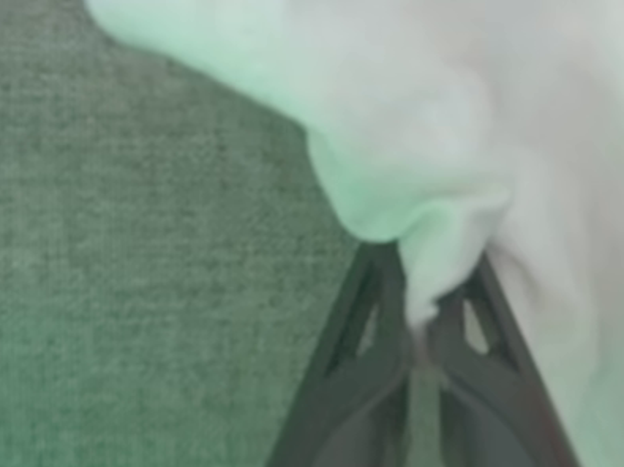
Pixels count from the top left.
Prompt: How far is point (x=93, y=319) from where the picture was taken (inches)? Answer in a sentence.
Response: From the lens, point (x=93, y=319) is about 4.2 inches away.

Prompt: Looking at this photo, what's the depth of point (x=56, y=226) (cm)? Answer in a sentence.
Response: Point (x=56, y=226) is at a depth of 10.5 centimetres.

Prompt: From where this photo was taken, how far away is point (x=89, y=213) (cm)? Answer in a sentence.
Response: Point (x=89, y=213) appears at a camera distance of 10.5 centimetres.

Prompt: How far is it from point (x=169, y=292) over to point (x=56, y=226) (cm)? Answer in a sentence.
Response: The vector from point (x=169, y=292) to point (x=56, y=226) has a length of 1.6 centimetres.

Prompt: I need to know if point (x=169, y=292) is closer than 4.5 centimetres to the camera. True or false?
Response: False

